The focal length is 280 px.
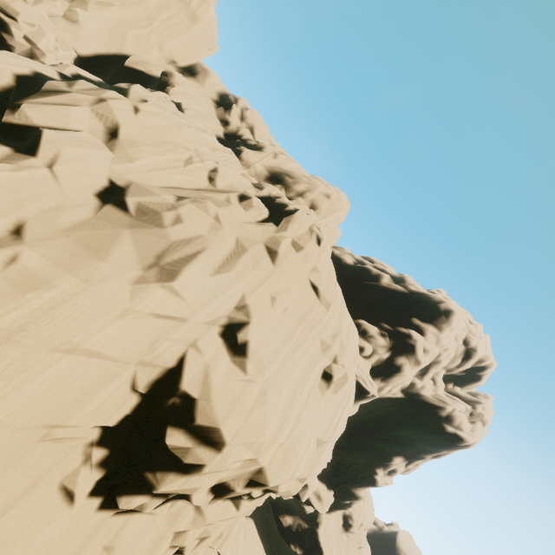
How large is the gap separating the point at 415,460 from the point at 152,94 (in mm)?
48378

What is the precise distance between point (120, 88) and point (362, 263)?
27.7 metres

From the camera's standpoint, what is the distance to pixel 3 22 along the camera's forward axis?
56.5ft

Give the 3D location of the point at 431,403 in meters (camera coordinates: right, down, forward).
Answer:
(17.10, 14.02, 30.83)

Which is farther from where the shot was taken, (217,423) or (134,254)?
(217,423)

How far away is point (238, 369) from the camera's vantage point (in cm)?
985

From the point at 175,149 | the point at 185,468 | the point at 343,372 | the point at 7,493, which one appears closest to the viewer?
the point at 7,493

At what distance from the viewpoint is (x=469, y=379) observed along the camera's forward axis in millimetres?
36219

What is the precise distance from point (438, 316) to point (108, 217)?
30.8m

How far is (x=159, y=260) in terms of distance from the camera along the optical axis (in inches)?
312

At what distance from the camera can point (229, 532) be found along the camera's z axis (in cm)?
1215

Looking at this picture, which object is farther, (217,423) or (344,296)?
(344,296)

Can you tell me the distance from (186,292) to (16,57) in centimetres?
1186

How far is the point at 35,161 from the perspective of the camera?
810cm

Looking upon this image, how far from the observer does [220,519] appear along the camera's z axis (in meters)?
10.6

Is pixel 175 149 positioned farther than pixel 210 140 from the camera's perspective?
No

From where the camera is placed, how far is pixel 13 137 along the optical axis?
348 inches

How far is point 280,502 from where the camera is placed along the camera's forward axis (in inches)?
1606

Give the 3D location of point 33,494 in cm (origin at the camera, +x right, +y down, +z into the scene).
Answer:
(-623, 555, 709)

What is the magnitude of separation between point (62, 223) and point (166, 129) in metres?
7.46

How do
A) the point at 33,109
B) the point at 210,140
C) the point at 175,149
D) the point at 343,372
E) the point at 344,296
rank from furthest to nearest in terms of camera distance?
1. the point at 344,296
2. the point at 210,140
3. the point at 343,372
4. the point at 175,149
5. the point at 33,109

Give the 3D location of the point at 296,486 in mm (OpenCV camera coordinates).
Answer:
(781, 8773, 11625)

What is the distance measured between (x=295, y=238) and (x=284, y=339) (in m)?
4.91
